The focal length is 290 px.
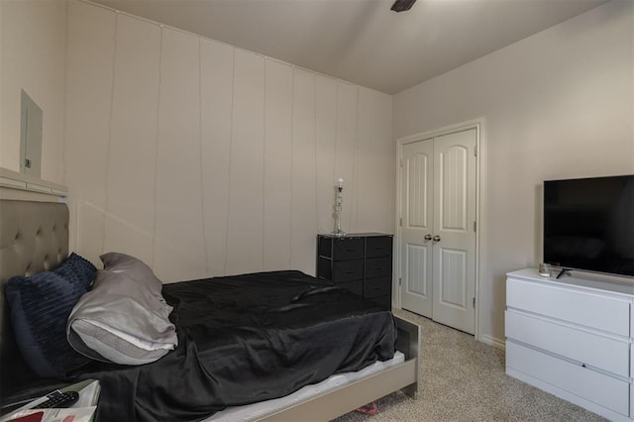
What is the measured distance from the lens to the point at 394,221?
3.76 m

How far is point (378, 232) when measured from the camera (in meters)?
3.71

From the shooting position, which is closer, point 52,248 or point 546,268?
point 52,248

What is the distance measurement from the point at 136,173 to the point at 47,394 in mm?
1743

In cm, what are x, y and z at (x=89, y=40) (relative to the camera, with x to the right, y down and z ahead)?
(-171, -128, 216)

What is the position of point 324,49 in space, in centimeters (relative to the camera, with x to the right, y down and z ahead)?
(7, -154, 274)

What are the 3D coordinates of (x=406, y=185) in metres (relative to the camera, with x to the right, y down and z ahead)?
(1.12, -0.32, 3.61)

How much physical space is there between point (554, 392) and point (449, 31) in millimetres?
2790

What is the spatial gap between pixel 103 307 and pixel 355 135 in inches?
121

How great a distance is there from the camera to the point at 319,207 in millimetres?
3283

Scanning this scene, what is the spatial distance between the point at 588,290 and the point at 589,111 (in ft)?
4.35

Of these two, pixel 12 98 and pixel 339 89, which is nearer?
pixel 12 98

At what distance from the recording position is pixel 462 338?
280cm

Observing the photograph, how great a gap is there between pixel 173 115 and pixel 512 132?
2989 mm

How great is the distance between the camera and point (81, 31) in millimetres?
2137

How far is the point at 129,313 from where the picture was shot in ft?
3.75

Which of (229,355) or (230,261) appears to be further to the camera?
(230,261)

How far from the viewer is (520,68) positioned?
8.29 ft

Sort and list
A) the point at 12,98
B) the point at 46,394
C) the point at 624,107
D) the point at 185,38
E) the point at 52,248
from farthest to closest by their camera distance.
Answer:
the point at 185,38
the point at 624,107
the point at 52,248
the point at 12,98
the point at 46,394

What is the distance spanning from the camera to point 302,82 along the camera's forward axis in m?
3.15

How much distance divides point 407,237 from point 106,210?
3.08 meters

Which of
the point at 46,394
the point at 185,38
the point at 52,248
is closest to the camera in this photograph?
the point at 46,394

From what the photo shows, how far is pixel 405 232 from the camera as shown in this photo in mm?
3600
